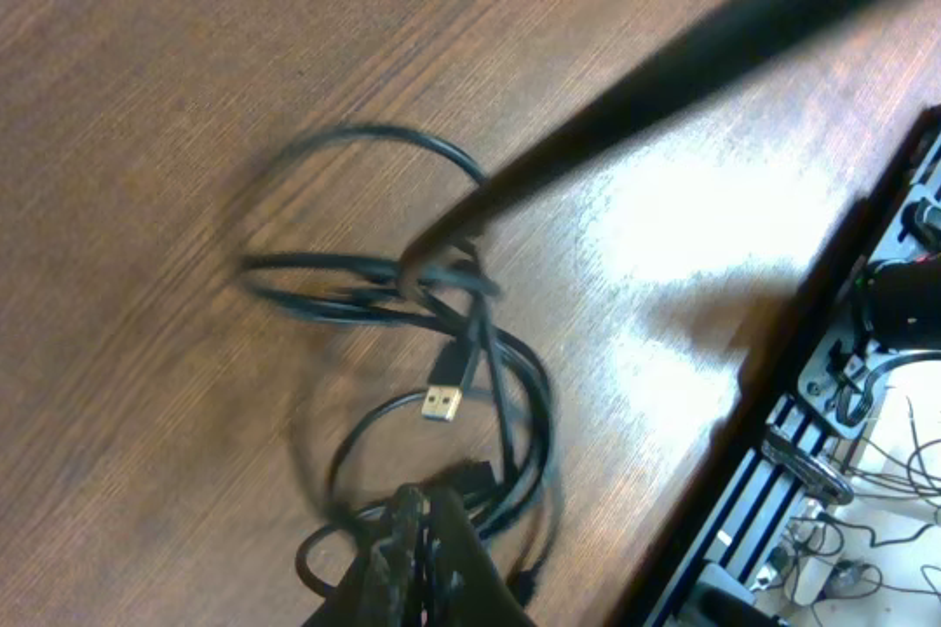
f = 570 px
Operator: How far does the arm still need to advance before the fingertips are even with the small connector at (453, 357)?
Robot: That'd be 230 millimeters.
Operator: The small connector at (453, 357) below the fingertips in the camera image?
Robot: No.
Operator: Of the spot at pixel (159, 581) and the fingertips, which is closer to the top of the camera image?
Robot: The fingertips are nearer the top of the camera image than the spot at pixel (159, 581).
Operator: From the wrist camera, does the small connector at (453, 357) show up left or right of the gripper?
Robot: I'm going with right.
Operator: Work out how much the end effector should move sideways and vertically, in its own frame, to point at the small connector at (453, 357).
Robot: You'd move 11 millimeters right and 105 millimeters down.
